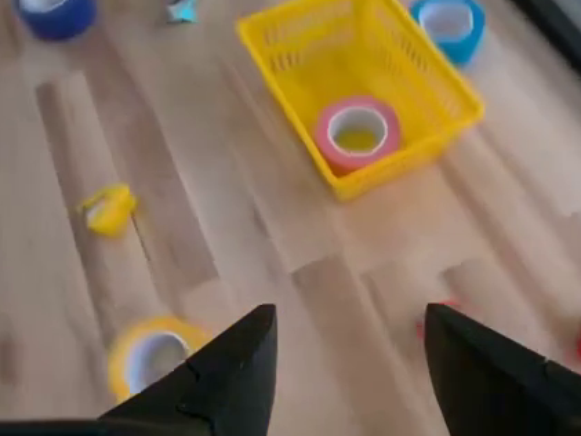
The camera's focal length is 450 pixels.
In its own frame, the gripper should go toward the blue tape roll at (60, 17) by 22.8cm to the left and 10.5cm up.
In its own frame, the gripper should go toward the pink tape roll at (359, 113) by 2.3cm to the right and 3.0cm up.
Ignoring sideways offset, the blue tape roll at (60, 17) is ahead of the fingertips along the tool axis by 32.8cm.
